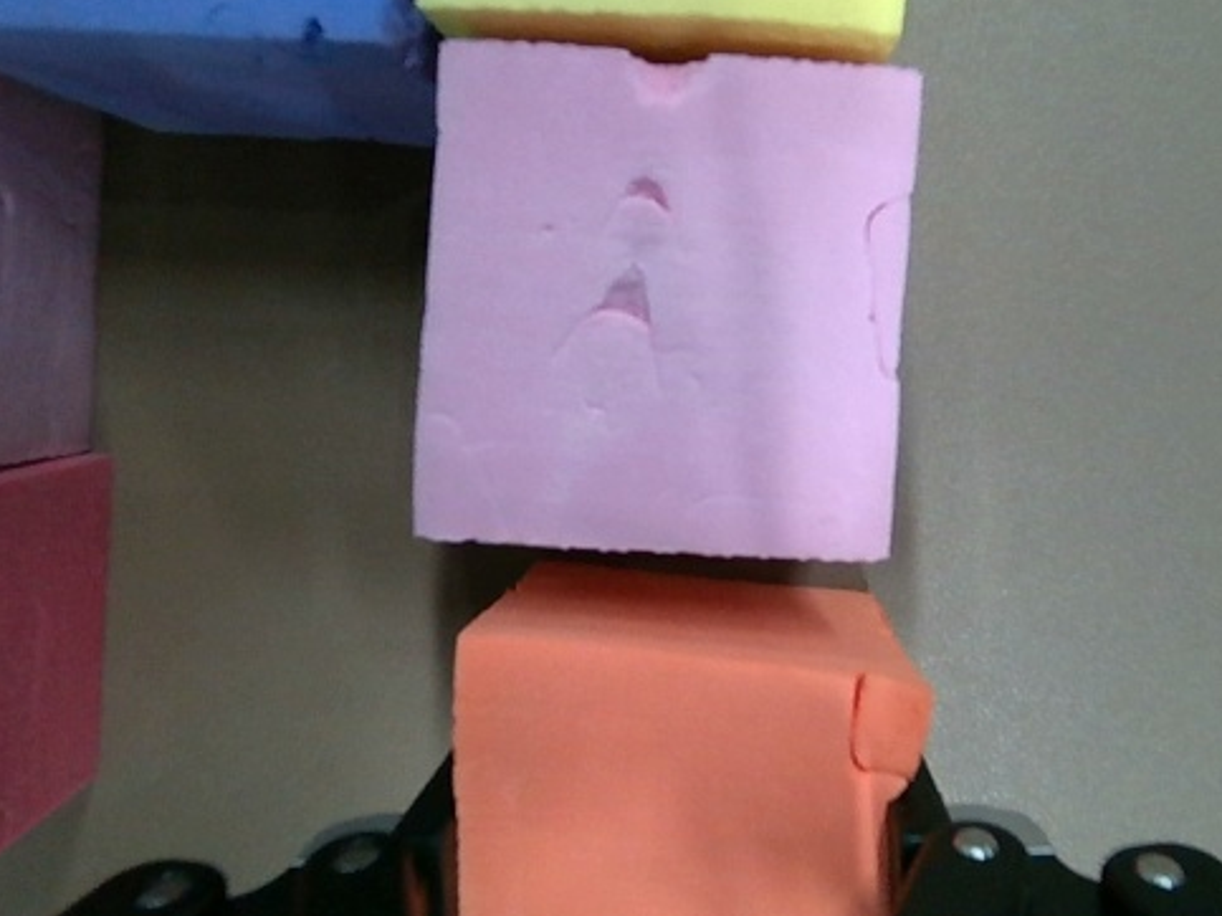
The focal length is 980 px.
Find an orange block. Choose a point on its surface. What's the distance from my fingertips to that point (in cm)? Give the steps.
Where the fingertips would meet: at (690, 747), depth ≈ 16.4 cm
Orange block: at (689, 752), depth ≈ 12.2 cm
Forward = object depth - fingertip depth = 12.2 - 16.4 = -4.2 cm
Right of the fingertips ≈ 0.3 cm
Down from the fingertips ≈ -1.5 cm
Total distance = sqrt(forward^2 + right^2 + down^2) = sqrt((-4.2)^2 + 0.3^2 + (-1.5)^2) = 4.5 cm
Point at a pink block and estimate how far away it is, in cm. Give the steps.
Location: (666, 249)
Edge pixels: (650, 550), (681, 67)
Apparent size = sqrt((681 - 650)^2 + (550 - 67)^2) = 484 px
True size ≈ 6.0 cm
Depth = focal length * true size / apparent size = 980 * 6.0 / 484 = 12.1 cm
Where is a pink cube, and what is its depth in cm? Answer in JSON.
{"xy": [21, 153], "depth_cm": 15.3}
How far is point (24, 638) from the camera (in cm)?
15.5
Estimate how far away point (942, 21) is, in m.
0.180
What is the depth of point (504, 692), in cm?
12.2
